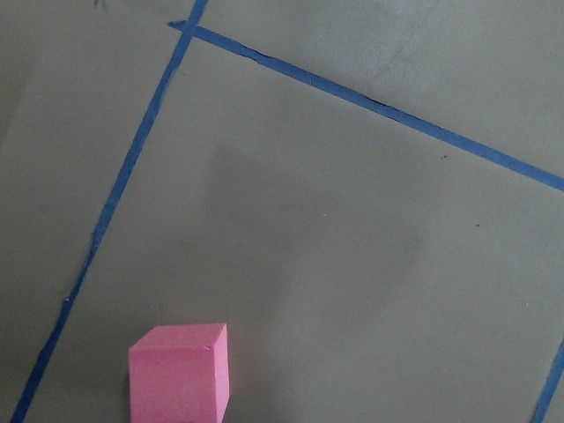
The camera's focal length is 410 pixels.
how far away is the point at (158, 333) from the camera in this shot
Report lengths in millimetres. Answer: Roughly 319 mm.
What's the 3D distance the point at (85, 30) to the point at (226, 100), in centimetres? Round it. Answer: Roughly 13 cm.
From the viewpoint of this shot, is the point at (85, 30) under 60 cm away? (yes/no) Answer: Yes.
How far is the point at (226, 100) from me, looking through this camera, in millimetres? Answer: Roughly 345 mm.
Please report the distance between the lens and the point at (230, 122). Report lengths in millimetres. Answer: Roughly 345 mm.
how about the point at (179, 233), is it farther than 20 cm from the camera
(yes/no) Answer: Yes.
